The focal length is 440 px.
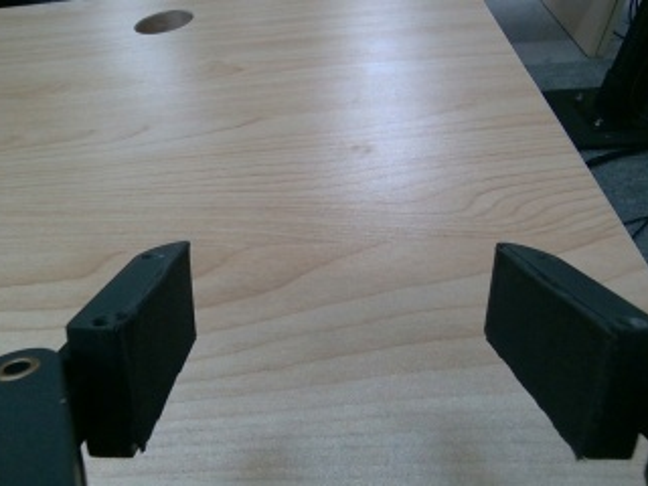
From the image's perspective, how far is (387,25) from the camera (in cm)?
31.0

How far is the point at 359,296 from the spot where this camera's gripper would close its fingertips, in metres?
0.047

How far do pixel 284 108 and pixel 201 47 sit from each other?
0.115 meters

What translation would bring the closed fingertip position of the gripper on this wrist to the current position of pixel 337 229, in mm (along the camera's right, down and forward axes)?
(1, -12, 68)

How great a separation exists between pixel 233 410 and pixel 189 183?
0.381 ft

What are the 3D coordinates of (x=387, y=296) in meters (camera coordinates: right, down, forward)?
(0.022, 0.019, 0.156)

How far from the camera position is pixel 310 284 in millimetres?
163

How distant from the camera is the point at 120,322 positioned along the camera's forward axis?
0.065m

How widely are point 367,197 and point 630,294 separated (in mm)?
100

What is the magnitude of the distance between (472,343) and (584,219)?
74 mm

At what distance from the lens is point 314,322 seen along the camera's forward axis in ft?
0.497

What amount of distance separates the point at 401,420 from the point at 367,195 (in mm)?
97

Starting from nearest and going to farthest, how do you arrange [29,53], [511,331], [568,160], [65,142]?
[511,331] → [568,160] → [65,142] → [29,53]

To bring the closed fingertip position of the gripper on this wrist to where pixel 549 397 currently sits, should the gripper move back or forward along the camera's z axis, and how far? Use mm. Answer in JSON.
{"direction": "back", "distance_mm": 33}

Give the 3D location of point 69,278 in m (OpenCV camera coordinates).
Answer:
(-0.103, 0.014, 0.173)

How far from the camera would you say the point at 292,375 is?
5.47 inches

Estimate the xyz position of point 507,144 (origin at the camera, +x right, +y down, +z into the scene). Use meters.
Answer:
(0.085, -0.046, 0.208)

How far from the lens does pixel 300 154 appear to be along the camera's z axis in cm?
21.6

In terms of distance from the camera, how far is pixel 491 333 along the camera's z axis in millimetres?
99

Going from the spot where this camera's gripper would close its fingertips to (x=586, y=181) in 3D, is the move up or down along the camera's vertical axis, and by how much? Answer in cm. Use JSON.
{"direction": "up", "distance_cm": 3.2}

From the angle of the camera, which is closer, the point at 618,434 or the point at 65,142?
the point at 618,434

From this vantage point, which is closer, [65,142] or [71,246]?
[71,246]

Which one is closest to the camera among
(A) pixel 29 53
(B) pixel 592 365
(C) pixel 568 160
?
(B) pixel 592 365

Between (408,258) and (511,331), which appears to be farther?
(408,258)

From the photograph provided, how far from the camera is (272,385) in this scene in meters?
0.137

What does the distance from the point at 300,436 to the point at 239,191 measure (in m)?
0.114

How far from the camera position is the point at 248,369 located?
0.464 feet
